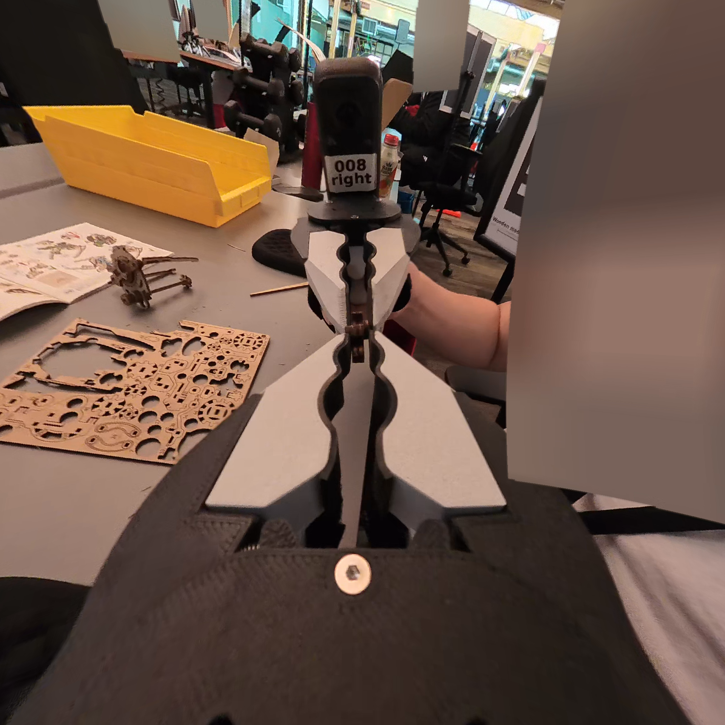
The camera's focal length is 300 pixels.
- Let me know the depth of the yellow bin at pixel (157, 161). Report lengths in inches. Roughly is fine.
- 18 inches
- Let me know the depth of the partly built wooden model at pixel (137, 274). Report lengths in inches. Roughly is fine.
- 13 inches
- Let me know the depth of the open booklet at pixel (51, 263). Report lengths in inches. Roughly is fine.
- 14 inches
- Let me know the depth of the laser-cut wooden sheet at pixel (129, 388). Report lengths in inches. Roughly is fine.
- 10 inches
